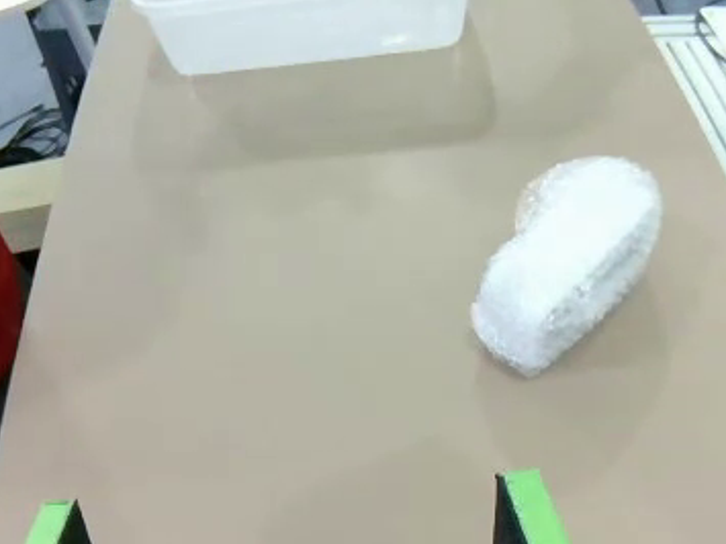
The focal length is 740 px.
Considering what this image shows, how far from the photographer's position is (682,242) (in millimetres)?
556

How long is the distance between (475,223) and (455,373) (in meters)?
0.133

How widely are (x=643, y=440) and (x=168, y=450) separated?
1.047 ft

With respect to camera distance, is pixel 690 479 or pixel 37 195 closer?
pixel 690 479

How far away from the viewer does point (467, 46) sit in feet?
2.355

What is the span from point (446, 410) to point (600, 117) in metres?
0.321

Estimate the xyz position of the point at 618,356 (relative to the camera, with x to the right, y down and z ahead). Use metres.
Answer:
(0.181, 0.058, 0.502)

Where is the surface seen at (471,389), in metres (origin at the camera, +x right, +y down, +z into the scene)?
(0.074, 0.079, 0.496)

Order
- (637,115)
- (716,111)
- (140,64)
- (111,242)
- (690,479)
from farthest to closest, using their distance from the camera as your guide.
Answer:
(716,111)
(140,64)
(637,115)
(111,242)
(690,479)

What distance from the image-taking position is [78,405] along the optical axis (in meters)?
0.508

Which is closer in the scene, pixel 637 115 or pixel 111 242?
pixel 111 242

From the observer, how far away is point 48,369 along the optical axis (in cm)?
52.9

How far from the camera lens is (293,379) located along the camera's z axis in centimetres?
51.1

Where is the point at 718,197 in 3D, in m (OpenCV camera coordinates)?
(0.303, -0.064, 0.582)

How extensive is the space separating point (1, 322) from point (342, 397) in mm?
367

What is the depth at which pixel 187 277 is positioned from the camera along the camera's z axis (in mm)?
572

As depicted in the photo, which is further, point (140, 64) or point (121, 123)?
point (140, 64)

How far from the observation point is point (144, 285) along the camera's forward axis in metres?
0.572

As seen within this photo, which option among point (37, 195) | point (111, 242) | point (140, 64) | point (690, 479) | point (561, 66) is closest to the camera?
point (690, 479)

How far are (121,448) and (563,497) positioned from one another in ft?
0.977

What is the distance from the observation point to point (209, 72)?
0.720 m

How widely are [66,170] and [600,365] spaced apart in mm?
499

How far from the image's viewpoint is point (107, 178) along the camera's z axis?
0.648 m
